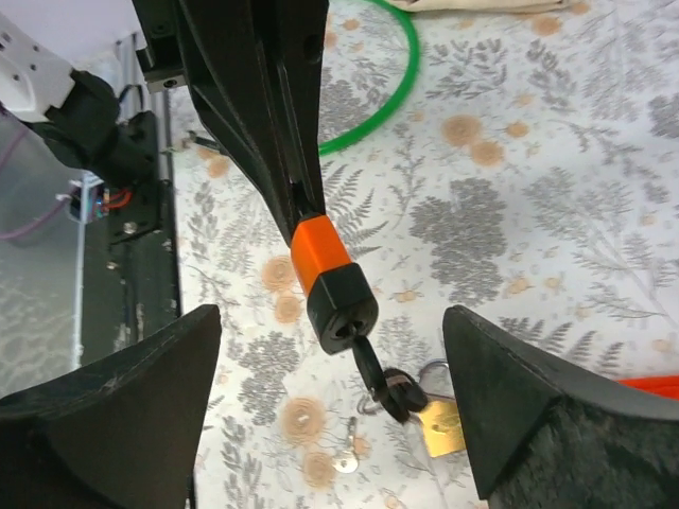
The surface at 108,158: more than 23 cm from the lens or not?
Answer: Yes.
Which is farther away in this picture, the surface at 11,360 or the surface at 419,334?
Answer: The surface at 11,360.
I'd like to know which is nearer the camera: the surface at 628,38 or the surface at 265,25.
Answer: The surface at 265,25.
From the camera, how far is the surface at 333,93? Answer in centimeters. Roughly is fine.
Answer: 55 cm.
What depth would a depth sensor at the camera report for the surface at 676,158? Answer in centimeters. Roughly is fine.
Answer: 40 cm.
